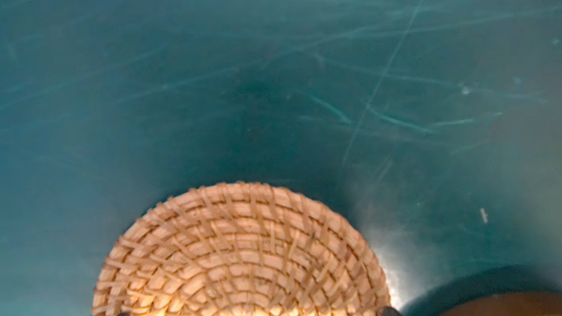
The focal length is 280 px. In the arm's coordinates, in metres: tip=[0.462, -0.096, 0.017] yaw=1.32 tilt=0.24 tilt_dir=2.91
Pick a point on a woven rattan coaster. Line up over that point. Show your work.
Woven rattan coaster: at (248, 281)
Spot straight below the gripper: (257, 304)
Error right in the picture ≈ -0.003 m
Error up in the picture ≈ 0.013 m
Picture right, in the arm's axes = (cos(yaw), sin(yaw)) = (cos(1.32), sin(1.32)) = (0.248, 0.969)
Picture up, in the arm's axes = (-sin(yaw), cos(yaw)) = (-0.969, 0.248)
Move = error right × picture right + error up × picture up = -0.003 × (0.248, 0.969) + 0.013 × (-0.969, 0.248) = (-0.013, 0.000) m
Goal = tip + move = (0.462, -0.096) + (-0.013, 0.000) = (0.449, -0.096) m
Distance to move = √((-0.013)² + 0.000²) = 0.013 m
Lined up already (within 0.02 m)? 0.013 < 0.02, so yes
